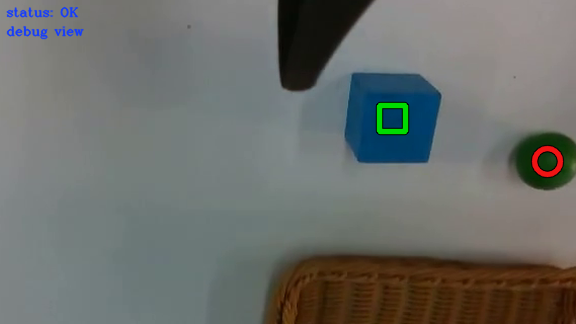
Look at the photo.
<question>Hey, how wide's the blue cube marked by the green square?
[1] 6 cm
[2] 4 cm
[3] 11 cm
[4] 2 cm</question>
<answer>[1] 6 cm</answer>
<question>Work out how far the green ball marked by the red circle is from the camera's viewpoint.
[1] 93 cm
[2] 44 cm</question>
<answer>[2] 44 cm</answer>
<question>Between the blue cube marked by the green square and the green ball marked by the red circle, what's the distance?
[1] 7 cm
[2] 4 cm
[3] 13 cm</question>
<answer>[3] 13 cm</answer>
